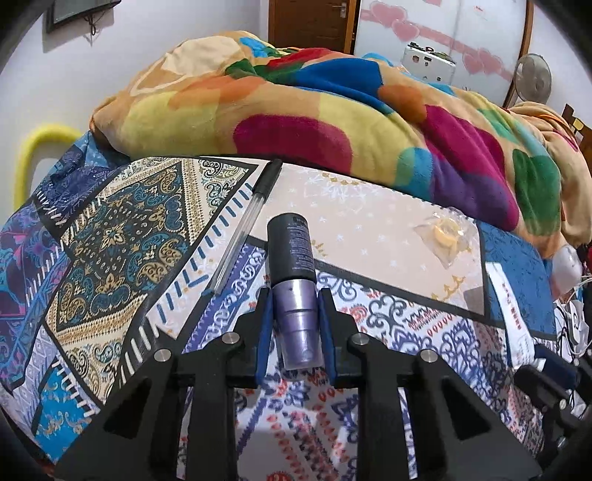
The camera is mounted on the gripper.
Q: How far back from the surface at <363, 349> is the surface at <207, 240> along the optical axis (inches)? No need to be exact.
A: 3
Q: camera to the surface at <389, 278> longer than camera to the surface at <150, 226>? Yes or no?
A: No
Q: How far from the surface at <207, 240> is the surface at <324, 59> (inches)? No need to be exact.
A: 14
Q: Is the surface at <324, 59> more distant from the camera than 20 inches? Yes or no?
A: No
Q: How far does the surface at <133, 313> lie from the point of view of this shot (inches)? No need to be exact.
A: 5
